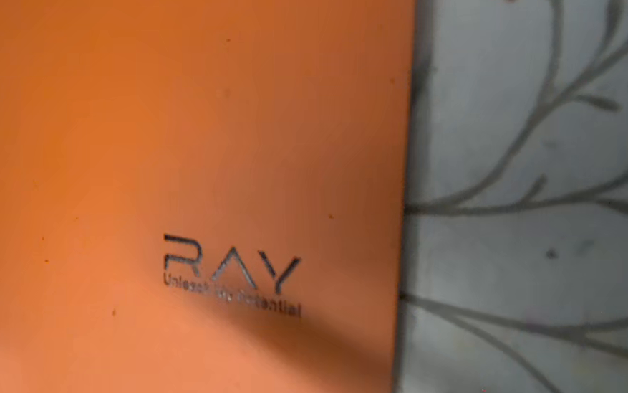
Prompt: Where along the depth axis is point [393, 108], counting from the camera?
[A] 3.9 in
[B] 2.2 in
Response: A

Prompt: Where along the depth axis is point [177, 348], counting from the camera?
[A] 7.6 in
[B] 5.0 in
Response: B

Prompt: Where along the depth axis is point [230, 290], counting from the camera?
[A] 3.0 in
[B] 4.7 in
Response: B

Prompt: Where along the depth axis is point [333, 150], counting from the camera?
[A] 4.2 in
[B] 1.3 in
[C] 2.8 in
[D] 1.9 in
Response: A

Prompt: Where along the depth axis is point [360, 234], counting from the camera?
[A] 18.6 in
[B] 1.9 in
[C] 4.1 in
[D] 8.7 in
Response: C

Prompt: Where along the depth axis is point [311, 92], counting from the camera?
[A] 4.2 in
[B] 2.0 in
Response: A

